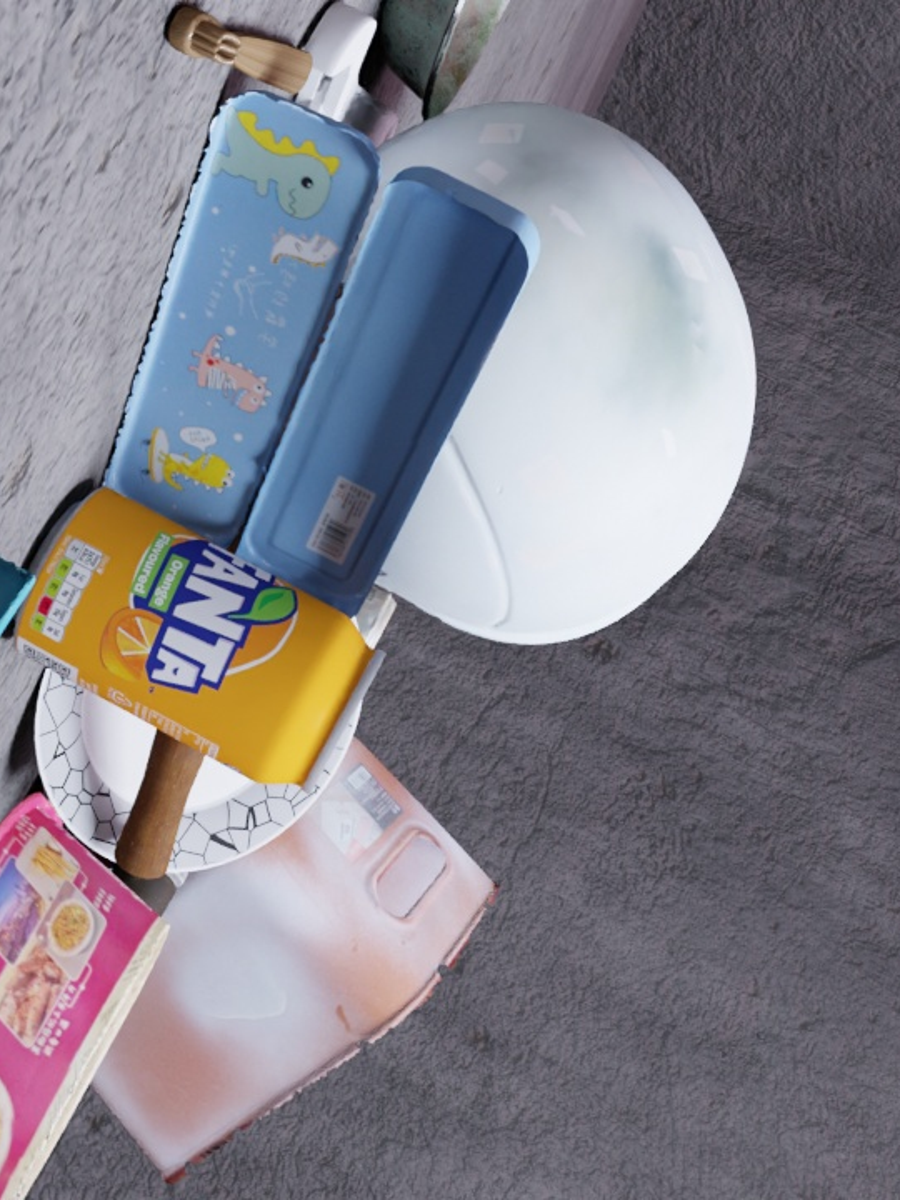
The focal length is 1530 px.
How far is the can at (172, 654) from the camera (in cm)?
63.5
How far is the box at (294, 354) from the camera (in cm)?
59.7
